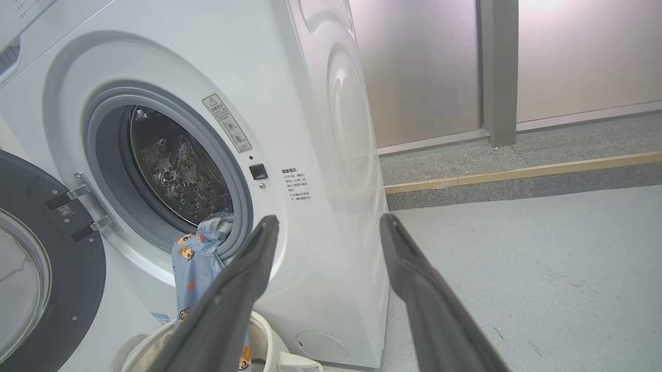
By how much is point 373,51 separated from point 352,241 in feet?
3.15

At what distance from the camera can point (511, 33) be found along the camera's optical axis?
0.88m

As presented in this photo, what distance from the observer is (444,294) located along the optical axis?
70 mm

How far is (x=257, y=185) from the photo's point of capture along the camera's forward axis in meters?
0.38

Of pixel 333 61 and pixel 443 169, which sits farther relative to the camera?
pixel 443 169

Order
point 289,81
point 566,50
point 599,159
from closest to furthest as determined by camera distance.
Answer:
point 289,81, point 599,159, point 566,50

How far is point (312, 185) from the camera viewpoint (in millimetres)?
333

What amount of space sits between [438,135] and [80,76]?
1224 mm

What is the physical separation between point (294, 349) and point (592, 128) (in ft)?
4.40

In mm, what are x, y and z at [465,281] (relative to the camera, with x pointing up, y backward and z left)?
(-261, -666, -365)

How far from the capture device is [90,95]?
1.256 ft

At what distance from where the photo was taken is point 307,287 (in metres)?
0.43

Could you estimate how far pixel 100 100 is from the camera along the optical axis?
381 millimetres

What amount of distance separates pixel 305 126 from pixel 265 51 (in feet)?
0.30

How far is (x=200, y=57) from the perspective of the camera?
0.29m

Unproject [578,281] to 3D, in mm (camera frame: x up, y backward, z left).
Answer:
(-235, -576, -598)

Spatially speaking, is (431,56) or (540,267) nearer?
(540,267)

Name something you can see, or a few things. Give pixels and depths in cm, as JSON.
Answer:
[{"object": "metal-panelled wall", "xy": [429, 66], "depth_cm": 107.5}]
